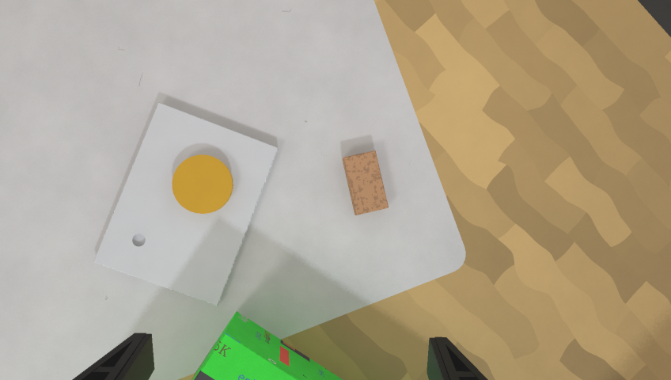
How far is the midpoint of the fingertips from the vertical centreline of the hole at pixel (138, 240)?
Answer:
approximately 121mm
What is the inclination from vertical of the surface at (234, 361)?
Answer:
approximately 90 deg
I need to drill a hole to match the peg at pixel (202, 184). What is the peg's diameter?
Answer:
approximately 48mm
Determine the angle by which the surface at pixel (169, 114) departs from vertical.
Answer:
approximately 90 deg
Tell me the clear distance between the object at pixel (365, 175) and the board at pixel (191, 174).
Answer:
approximately 56mm
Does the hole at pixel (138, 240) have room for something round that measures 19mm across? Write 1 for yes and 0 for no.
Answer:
0
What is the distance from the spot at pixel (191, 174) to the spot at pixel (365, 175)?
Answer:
approximately 144mm
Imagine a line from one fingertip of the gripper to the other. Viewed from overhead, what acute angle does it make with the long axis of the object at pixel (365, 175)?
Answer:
approximately 76 deg
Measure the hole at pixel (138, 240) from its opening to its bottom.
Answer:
approximately 4mm
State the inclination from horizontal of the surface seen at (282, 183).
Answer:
approximately 0 deg
